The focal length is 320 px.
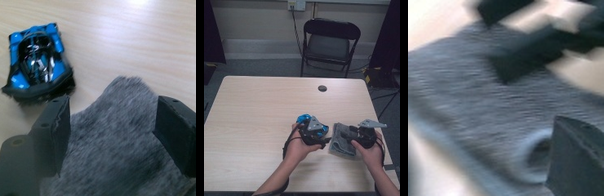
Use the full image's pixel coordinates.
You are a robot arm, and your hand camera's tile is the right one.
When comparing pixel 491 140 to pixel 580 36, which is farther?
pixel 491 140

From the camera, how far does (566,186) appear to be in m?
0.096

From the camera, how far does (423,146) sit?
7.80 inches

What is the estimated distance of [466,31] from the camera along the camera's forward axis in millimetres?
239

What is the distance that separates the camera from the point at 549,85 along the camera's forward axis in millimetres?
228

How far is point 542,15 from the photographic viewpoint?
1.076ft

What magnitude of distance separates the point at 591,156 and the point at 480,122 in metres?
0.118

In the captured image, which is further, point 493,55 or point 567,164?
point 493,55

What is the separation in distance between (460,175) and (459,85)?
0.059 m

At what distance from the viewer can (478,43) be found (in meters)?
0.233

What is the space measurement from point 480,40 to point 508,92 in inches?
1.84

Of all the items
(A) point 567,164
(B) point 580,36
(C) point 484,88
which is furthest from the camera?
(C) point 484,88

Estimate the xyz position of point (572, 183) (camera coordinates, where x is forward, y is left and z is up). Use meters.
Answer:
(0.092, -0.017, -0.023)

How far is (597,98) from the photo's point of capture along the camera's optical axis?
23.4 cm

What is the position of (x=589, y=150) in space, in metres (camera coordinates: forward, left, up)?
(0.086, -0.020, -0.013)

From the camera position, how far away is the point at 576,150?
9.1 centimetres

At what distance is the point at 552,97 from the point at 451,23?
0.128m

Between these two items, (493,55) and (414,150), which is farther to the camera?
(414,150)

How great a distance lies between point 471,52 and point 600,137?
0.493 ft

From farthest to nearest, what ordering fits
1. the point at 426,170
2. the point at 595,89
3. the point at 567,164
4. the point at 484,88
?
the point at 595,89 > the point at 484,88 > the point at 426,170 > the point at 567,164

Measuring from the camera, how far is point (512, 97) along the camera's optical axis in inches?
8.41

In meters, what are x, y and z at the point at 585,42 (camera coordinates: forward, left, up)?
(0.156, -0.034, 0.024)

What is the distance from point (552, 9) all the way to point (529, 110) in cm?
16.2
